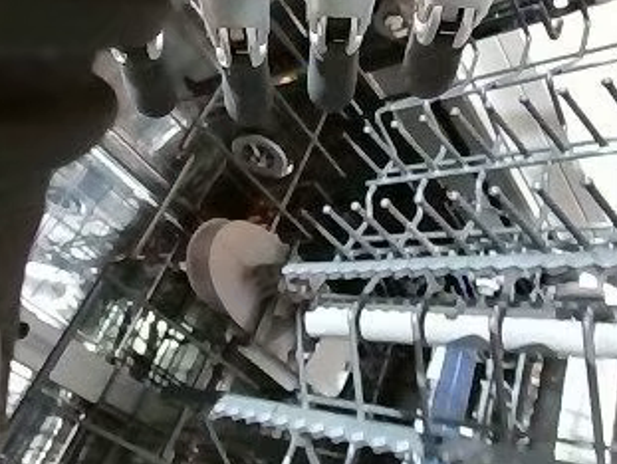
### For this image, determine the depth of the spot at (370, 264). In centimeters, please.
30.7 centimeters

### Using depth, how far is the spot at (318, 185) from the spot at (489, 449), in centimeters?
25.6 centimeters

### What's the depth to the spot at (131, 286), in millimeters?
312 millimeters

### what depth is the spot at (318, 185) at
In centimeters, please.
43.3 centimeters

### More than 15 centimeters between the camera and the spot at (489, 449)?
Yes

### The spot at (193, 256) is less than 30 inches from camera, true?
Yes

